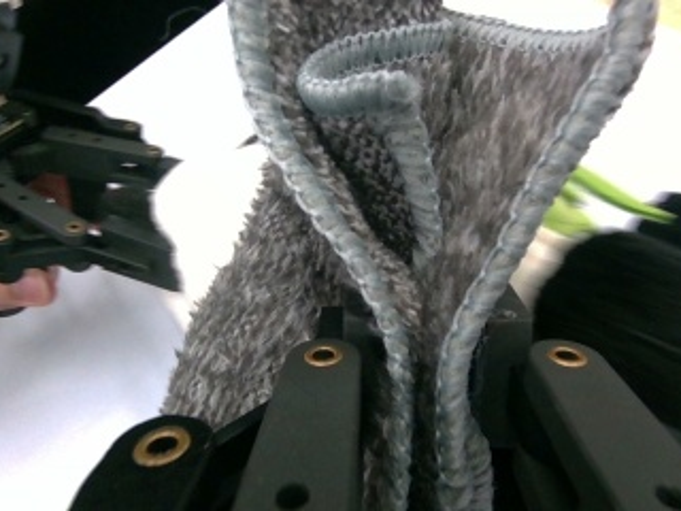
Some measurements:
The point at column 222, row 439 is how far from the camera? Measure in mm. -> It's about 65 millimeters away.
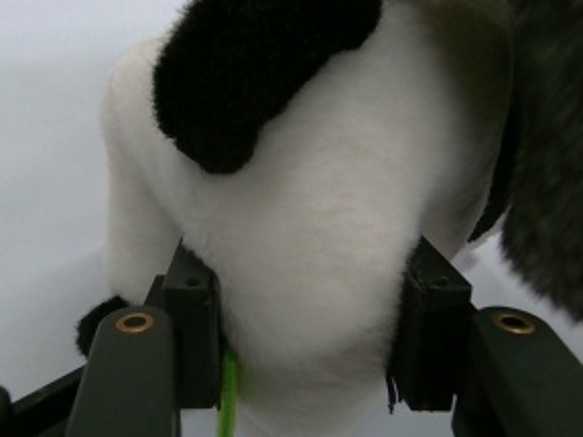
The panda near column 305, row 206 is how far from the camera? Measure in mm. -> It's about 80 millimeters away.
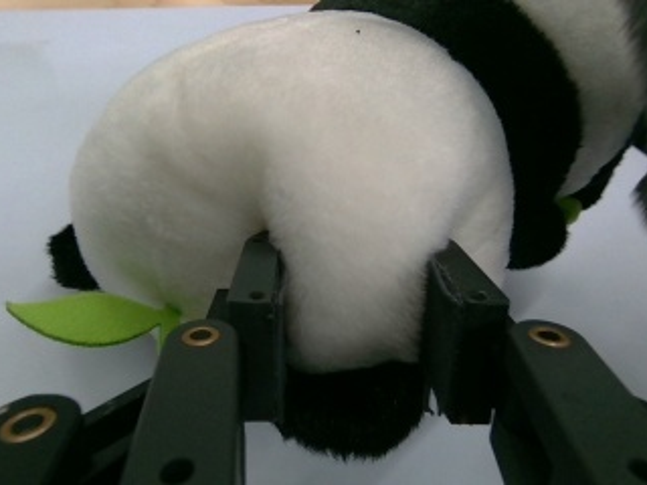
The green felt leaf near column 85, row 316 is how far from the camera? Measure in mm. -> It's about 114 millimeters away.
